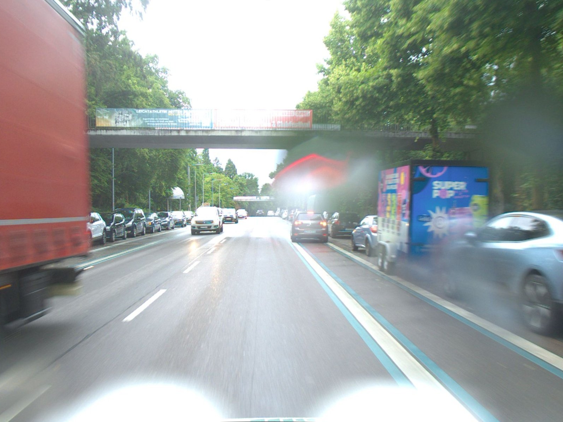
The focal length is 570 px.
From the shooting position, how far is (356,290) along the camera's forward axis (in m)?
11.2

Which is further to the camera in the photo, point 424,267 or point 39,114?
point 424,267

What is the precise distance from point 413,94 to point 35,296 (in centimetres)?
1966

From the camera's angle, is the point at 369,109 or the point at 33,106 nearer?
the point at 33,106

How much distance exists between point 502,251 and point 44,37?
22.1 ft

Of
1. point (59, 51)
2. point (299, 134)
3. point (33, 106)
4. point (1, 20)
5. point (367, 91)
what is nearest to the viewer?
point (1, 20)

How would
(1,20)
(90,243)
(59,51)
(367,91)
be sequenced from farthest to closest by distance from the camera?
(367,91) → (90,243) → (59,51) → (1,20)

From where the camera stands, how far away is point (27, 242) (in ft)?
19.1

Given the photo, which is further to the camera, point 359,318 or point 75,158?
point 359,318

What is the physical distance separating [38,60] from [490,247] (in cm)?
689

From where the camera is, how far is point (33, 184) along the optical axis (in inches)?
239

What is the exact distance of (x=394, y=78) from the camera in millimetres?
22583

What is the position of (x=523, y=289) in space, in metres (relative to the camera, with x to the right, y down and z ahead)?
(3.27, 1.02, 7.77)

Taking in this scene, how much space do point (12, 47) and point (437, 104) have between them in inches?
752

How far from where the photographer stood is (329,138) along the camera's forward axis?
2929cm

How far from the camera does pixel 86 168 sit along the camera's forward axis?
793 cm

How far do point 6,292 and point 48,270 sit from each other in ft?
3.28

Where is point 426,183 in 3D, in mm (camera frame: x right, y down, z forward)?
(3222, -580, 12714)

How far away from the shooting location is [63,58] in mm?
7253

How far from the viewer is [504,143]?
94.8 ft

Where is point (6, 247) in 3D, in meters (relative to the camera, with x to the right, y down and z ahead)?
(-2.63, 0.33, 5.37)

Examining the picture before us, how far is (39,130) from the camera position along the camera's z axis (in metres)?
6.29

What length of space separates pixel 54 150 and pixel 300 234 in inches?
795
